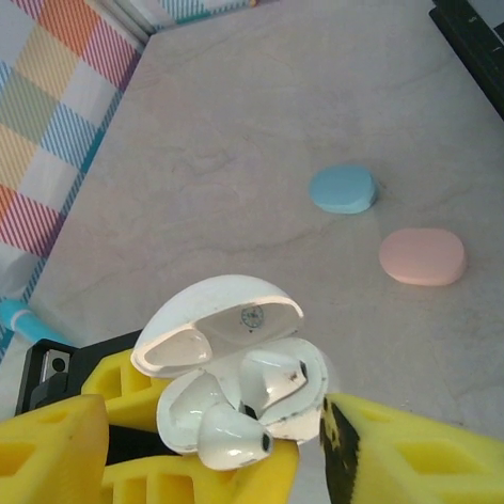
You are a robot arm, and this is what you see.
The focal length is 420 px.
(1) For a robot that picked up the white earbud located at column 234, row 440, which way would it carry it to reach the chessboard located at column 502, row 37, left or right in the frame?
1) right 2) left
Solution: 1)
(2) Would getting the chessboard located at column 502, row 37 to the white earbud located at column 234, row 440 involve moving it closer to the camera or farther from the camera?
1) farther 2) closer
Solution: 2)
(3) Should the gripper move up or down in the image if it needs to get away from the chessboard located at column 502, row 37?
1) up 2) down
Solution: 2)
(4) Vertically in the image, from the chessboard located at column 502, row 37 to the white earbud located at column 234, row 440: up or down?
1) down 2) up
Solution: 1)
